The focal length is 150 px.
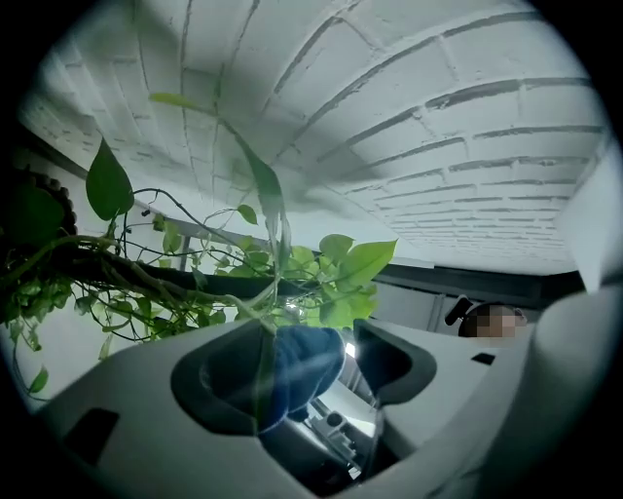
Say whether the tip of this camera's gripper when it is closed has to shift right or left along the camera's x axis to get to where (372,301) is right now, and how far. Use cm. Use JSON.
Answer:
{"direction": "right", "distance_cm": 13.3}

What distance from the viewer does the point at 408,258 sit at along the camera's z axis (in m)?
1.476

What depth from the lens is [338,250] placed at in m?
0.514

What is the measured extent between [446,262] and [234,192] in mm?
1865

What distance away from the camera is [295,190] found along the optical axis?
16.55 inches

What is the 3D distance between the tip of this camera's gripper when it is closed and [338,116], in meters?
0.241

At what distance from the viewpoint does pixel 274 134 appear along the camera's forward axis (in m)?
0.211

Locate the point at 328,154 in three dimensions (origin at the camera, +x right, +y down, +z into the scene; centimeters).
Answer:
(3.3, -17.5, 24.3)

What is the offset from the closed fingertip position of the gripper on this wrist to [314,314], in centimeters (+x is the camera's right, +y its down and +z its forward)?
(0.6, 16.0, 34.6)

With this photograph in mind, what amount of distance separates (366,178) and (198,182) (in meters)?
0.573

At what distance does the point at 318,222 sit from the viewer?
0.729 meters

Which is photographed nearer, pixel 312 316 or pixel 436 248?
pixel 312 316

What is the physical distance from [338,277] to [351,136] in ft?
1.158

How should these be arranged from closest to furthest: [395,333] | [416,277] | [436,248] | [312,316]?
[395,333] → [312,316] → [436,248] → [416,277]

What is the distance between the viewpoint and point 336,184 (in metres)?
0.347

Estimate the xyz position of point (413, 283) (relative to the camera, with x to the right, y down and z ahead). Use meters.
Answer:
(1.552, 0.518, 1.935)

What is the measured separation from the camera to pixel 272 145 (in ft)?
0.786

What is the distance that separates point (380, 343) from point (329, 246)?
51.3 cm

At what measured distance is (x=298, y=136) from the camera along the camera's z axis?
210 millimetres

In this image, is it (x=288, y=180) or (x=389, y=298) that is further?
(x=389, y=298)

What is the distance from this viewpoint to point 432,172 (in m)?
0.206

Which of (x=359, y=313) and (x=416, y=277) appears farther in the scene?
(x=416, y=277)

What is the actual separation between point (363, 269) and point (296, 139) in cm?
34.1

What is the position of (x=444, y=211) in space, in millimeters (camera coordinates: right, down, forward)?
(379, -105, 326)

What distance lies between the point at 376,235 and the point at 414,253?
60.4 centimetres

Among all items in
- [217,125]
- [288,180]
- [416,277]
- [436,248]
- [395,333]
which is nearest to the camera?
[395,333]

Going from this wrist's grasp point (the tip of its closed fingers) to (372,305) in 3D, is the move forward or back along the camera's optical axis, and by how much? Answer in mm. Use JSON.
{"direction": "forward", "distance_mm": 198}
